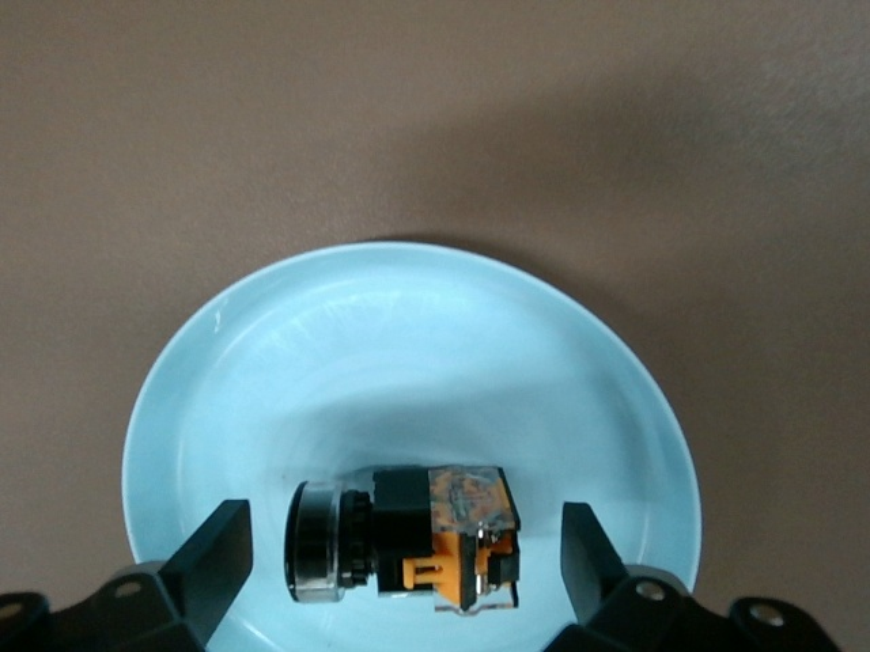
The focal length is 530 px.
Depth-wise, along the approach, the light blue plate at (x=348, y=359) lies in front of the fingers by 0.9 cm.
The gripper, to aim squarely at the light blue plate at (x=348, y=359), must move in the image up.
The left-right offset of the light blue plate at (x=348, y=359) with respect to the end effector is 1.9 cm left.
